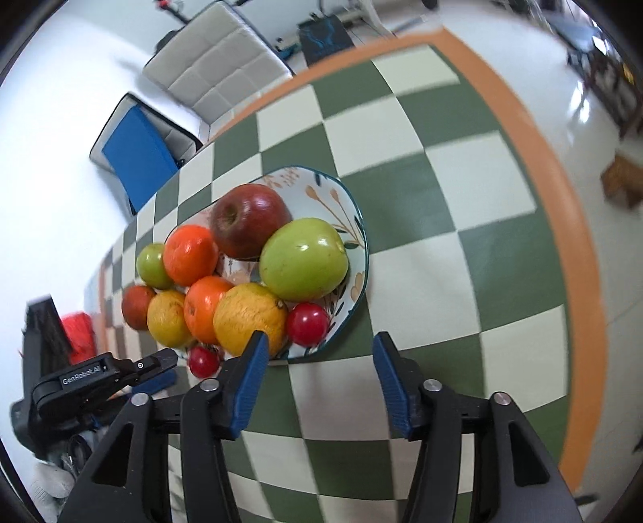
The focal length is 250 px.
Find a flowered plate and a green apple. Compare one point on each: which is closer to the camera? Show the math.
Flowered plate: pixel (309, 193), depth ≈ 19.7 cm
Green apple: pixel (302, 262), depth ≈ 14.7 cm
Depths: 14.7 < 19.7
Answer: green apple
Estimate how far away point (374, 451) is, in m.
0.164
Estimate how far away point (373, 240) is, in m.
0.188
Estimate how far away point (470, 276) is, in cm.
15.3
